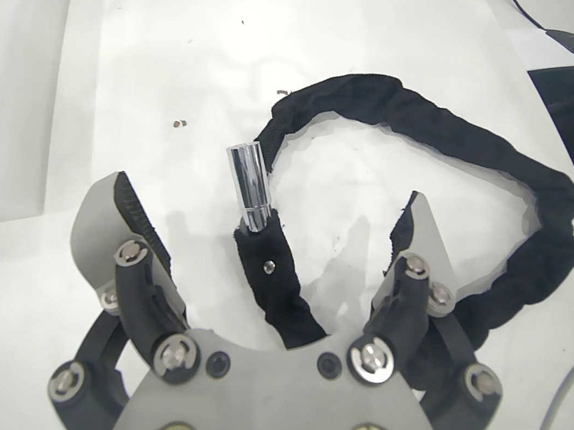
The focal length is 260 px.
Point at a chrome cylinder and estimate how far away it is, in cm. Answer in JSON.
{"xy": [245, 158], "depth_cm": 13.4}
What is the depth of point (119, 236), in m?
0.088
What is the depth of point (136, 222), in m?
0.095
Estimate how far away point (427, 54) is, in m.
0.209
